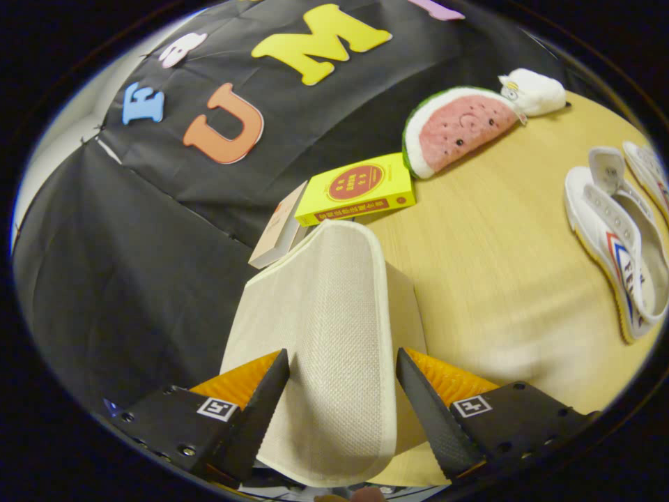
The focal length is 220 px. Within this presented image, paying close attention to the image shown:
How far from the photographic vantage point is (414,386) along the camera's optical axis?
9.7cm

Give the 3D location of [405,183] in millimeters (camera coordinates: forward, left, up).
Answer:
(410, -138, 155)

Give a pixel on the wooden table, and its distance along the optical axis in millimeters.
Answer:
[494,279], 226 millimeters

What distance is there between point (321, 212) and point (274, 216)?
0.280 meters

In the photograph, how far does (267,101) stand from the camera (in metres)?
0.551

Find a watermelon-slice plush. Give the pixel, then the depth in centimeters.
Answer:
[452,129], 31.3 centimeters

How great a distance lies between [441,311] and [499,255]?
0.381 ft

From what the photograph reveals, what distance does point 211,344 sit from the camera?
72.0 cm

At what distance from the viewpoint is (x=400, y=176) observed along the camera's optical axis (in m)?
0.430

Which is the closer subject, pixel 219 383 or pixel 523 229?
pixel 219 383

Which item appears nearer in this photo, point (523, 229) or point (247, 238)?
point (523, 229)

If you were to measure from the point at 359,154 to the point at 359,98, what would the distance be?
0.225m

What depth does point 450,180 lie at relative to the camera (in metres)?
0.382

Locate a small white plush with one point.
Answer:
(532, 92)

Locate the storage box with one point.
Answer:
[400, 307]

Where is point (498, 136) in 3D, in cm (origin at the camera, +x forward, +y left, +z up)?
(32.1, -35.0, 29.1)

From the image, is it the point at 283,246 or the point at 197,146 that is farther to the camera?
the point at 197,146

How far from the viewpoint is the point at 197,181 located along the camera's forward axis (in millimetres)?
786

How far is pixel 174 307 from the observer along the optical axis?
68.2 cm

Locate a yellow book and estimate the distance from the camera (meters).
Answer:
[358,188], 0.462 meters

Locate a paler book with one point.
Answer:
[278,226]

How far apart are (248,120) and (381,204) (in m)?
0.600

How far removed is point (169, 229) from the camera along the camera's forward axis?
2.498 feet
